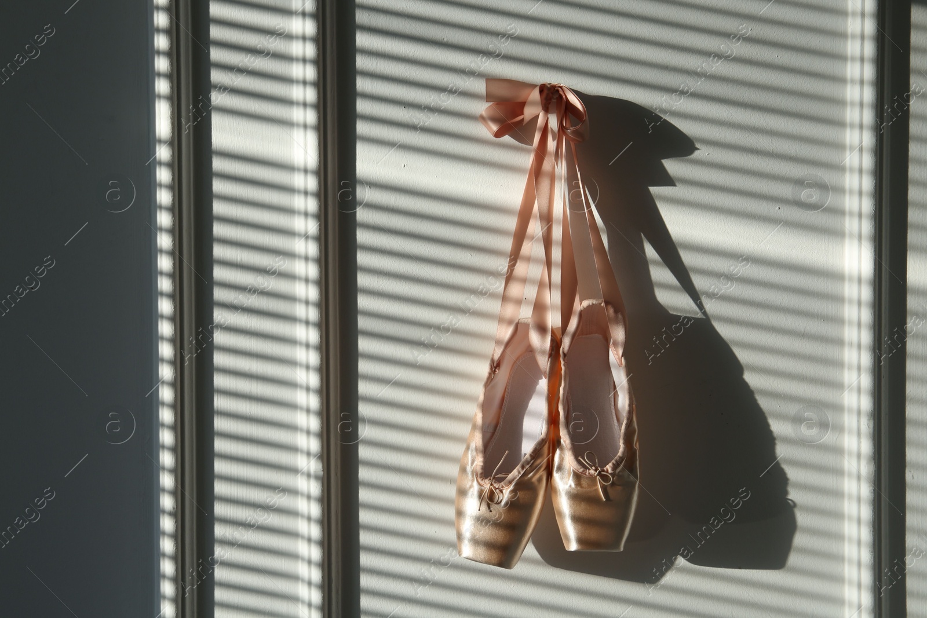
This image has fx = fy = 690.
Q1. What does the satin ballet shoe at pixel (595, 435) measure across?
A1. About 68 millimeters.

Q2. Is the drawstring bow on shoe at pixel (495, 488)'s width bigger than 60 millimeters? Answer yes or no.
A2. No.

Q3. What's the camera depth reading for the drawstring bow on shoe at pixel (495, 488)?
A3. About 608 millimeters.

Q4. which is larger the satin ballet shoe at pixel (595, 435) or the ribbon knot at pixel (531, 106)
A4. The satin ballet shoe.

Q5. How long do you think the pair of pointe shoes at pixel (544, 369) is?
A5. About 423 millimeters.

